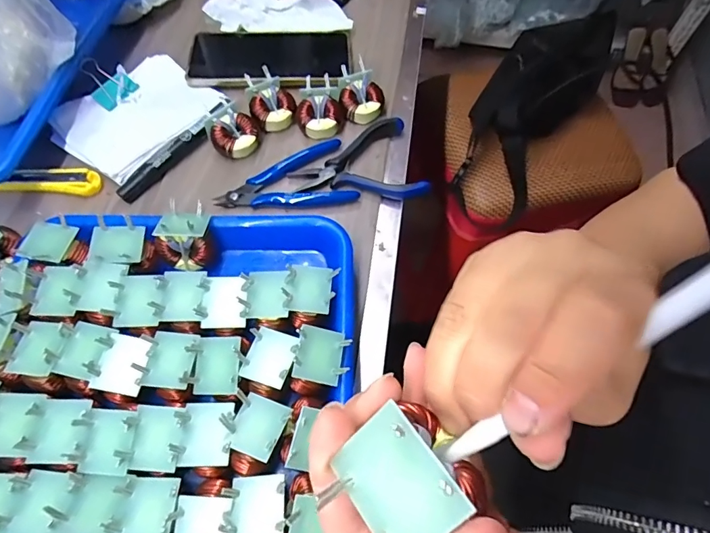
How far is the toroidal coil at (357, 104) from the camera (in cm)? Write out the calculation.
Edge pixels: (339, 102), (384, 102)
True size parallel to the image plane ≈ 4.3 cm
Size in the image = 384 − 339 = 45 px
Focal length ≈ 450 px
Depth = focal length × true size ÷ size in the image = 450 × 4.3 ÷ 45 = 43.0 cm
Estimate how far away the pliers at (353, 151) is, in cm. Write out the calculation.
Edge pixels: (297, 190), (430, 189)
True size parallel to the image plane ≈ 12.1 cm
Size in the image = √((430 − 297)² + (190 − 189)²) = 133 px
Depth = focal length × true size ÷ size in the image = 450 × 12.1 ÷ 133 = 40.9 cm
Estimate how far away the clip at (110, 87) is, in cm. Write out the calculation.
Edge pixels: (84, 59), (123, 100)
True size parallel to the image plane ≈ 5.4 cm
Size in the image = √((123 − 84)² + (100 − 59)²) = 57 px
Depth = focal length × true size ÷ size in the image = 450 × 5.4 ÷ 57 = 42.6 cm
